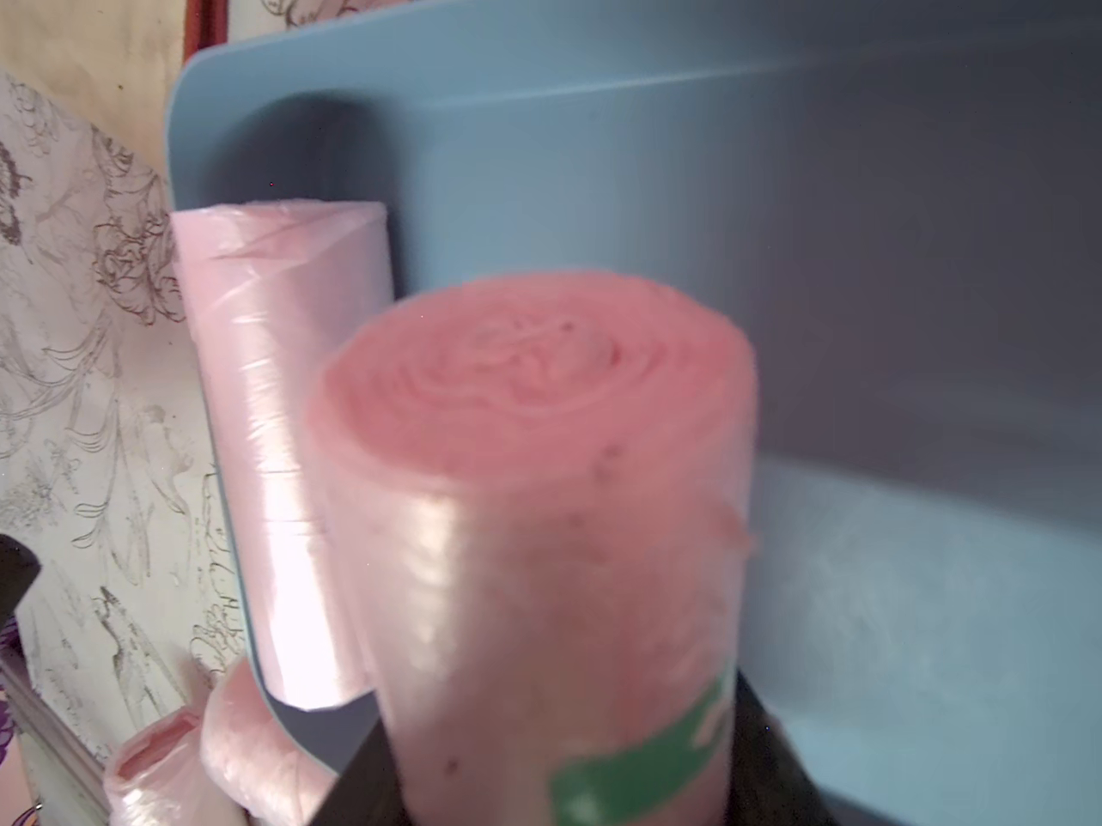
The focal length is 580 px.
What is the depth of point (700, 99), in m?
0.119
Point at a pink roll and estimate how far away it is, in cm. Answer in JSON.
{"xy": [285, 267], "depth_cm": 13.7}
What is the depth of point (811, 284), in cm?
11.6
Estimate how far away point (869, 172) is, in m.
0.107
